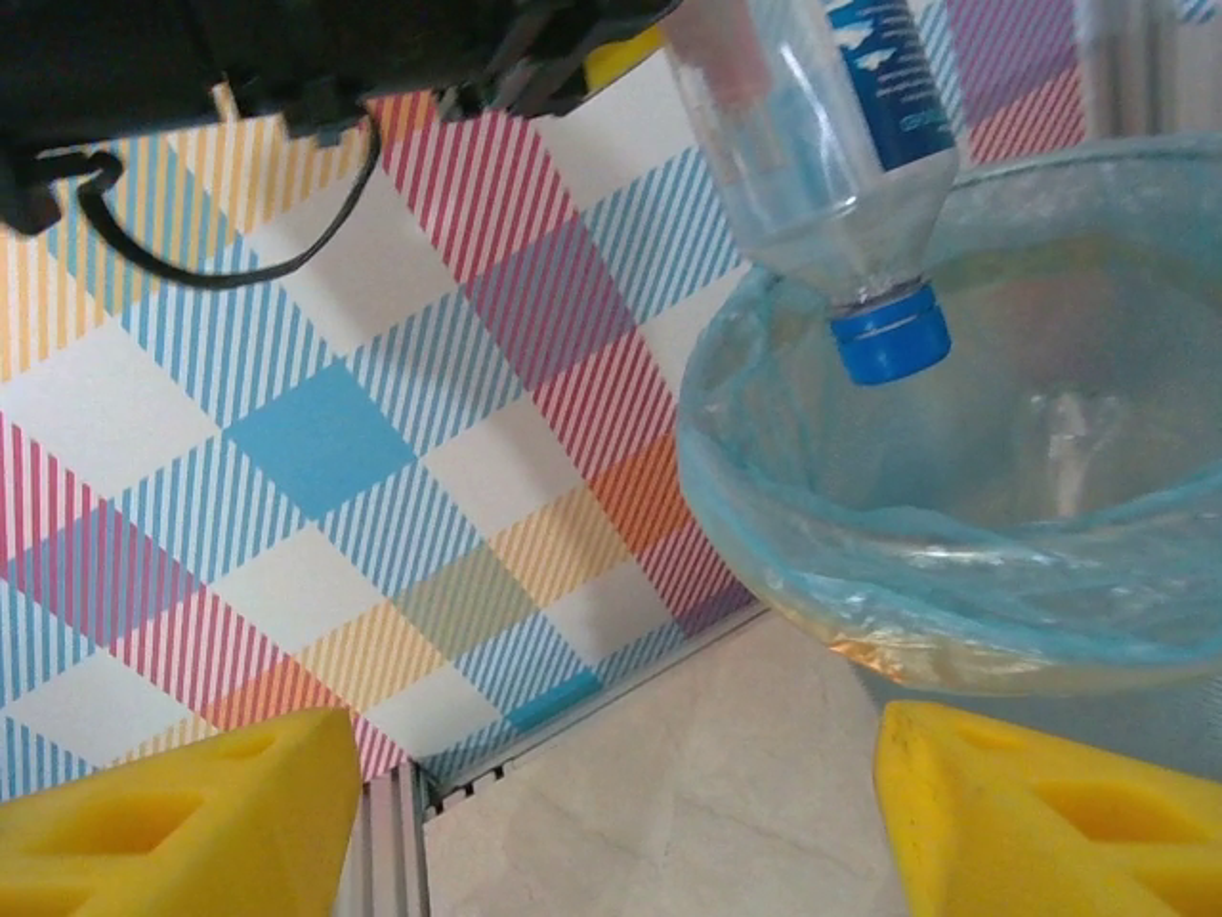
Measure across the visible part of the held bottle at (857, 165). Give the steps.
Real size ≈ 6.0 cm
Opposite edges: (730, 211), (953, 131)
Size in the image = √((953 − 730)² + (211 − 131)²) = 237 px
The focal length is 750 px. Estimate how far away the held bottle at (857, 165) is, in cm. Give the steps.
Distance from the camera = focal length × real size ÷ size in the image = 750 × 6.0 ÷ 237 = 19.0 cm
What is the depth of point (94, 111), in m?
0.143
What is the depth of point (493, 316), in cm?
48.1
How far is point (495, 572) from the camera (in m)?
0.583
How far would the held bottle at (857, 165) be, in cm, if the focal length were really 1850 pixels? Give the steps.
Distance from the camera = focal length × real size ÷ size in the image = 1850 × 6.0 ÷ 237 = 46.8 cm
